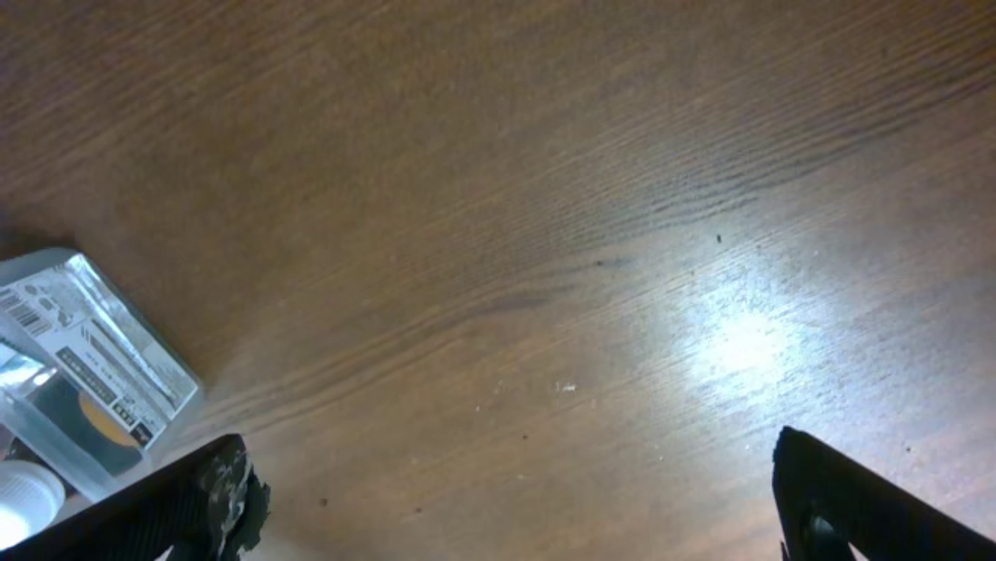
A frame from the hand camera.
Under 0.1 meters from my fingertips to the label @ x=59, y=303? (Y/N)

N.

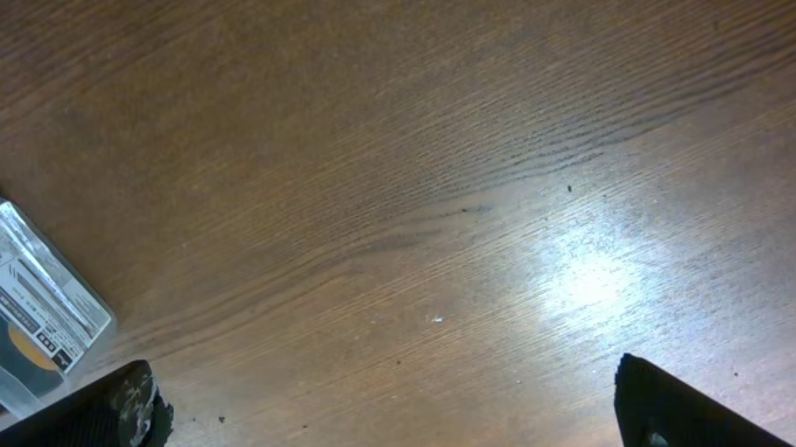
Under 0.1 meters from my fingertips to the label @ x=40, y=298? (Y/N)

N.

